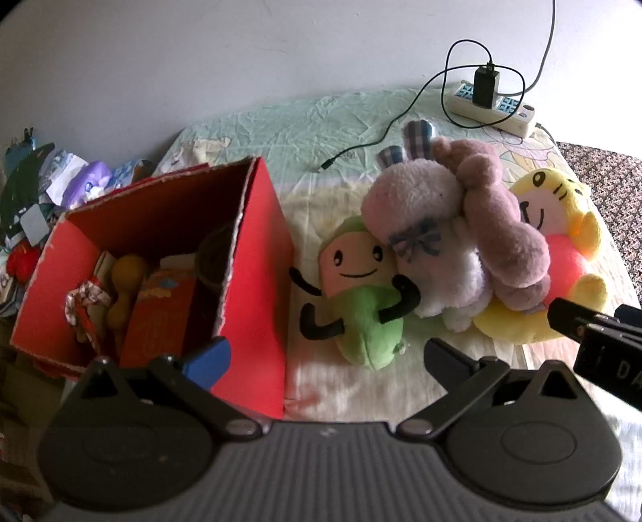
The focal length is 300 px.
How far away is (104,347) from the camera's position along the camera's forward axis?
0.269 meters

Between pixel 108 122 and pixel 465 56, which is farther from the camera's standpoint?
pixel 108 122

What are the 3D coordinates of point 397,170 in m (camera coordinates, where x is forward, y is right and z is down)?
(0.179, 0.042, -0.061)

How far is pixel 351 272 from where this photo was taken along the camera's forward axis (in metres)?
0.204

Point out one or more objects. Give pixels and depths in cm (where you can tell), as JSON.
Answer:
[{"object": "white bunny plush", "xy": [421, 225], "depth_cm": 17.8}, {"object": "green bean plush", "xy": [361, 293], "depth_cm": 19.6}, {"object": "red box", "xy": [253, 281], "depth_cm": 19.1}, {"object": "loose black cable", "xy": [385, 133]}]

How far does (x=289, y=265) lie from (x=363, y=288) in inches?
4.51

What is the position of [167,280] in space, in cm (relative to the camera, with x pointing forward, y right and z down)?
(28.1, -17.1, 1.3)

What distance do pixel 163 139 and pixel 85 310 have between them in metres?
0.544

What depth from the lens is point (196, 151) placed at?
50.6 cm

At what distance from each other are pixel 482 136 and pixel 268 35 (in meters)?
0.430

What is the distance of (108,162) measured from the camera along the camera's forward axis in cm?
66.7

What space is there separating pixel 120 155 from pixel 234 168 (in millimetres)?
707

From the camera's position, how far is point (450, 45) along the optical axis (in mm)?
428

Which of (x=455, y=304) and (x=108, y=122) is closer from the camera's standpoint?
(x=455, y=304)

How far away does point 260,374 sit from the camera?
19.0 cm

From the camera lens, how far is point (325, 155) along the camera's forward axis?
1.397 ft

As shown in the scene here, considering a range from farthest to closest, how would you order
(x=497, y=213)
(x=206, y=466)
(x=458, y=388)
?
1. (x=497, y=213)
2. (x=458, y=388)
3. (x=206, y=466)

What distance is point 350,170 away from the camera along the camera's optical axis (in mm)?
397
